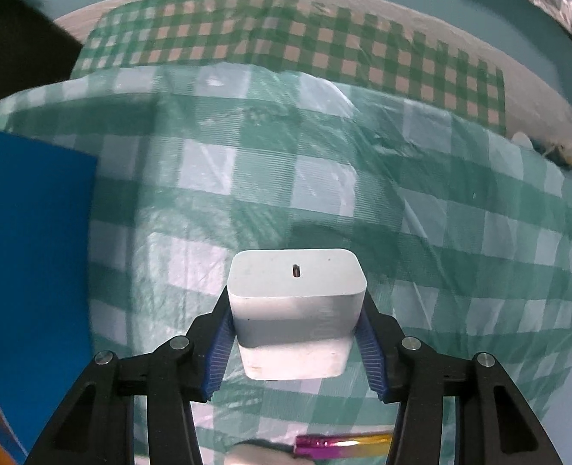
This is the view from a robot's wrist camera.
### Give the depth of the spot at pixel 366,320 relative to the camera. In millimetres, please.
Measured from the camera, the spot at pixel 366,320 is 93mm away.

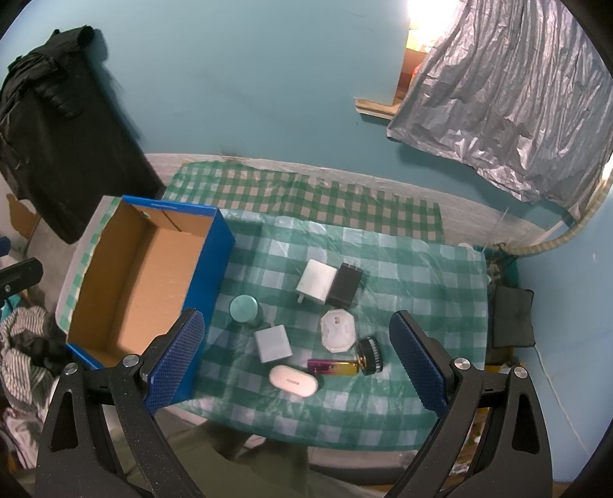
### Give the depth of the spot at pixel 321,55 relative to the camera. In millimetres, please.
Measured from the camera, the spot at pixel 321,55 is 480mm away.

